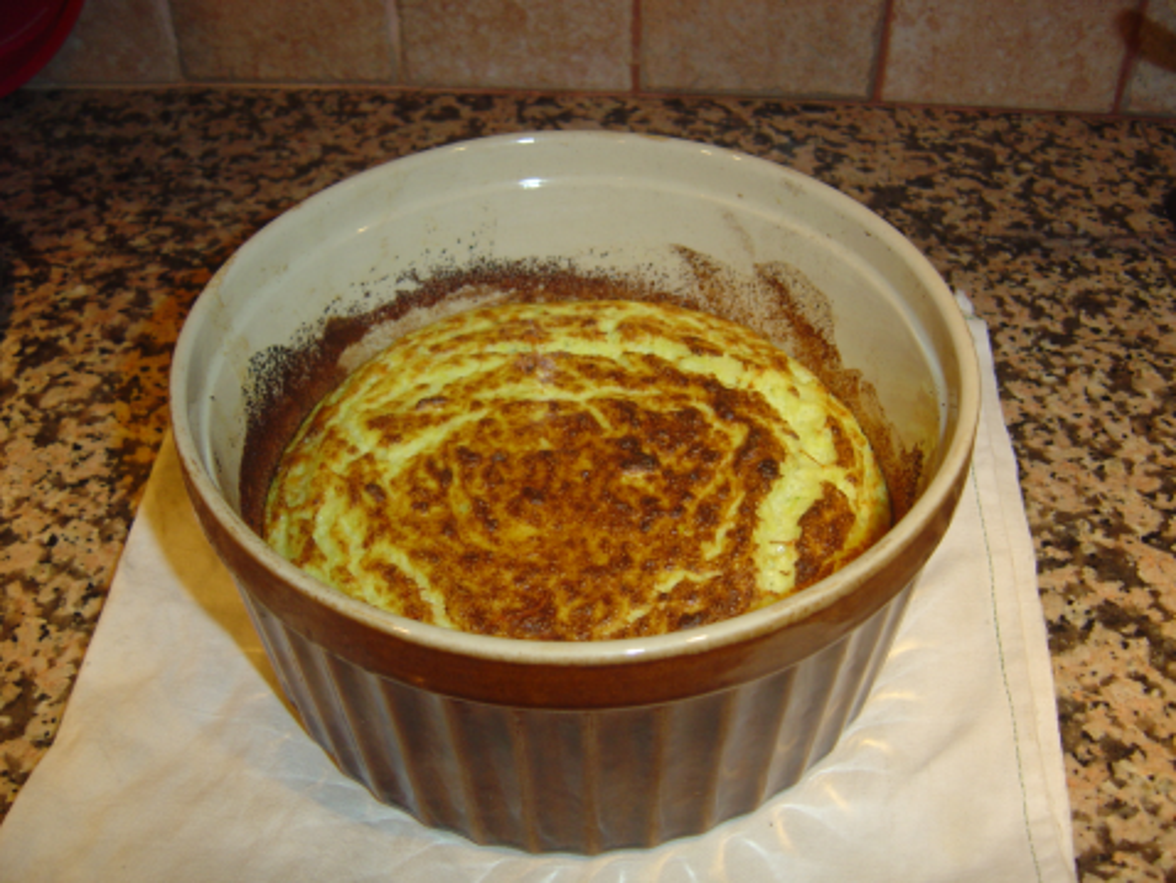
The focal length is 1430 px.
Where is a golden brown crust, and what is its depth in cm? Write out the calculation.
Pixel: (572, 475)
Endpoints: (276, 485), (867, 466)
Apparent size = sqrt((867 - 276)^2 + (485 - 466)^2) = 591 px
Real size ≈ 15.5 cm
Depth = focal length * real size / apparent size = 1430 * 15.5 / 591 = 37.5 cm
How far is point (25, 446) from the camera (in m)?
0.442
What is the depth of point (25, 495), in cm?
42.7
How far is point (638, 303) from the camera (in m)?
0.443
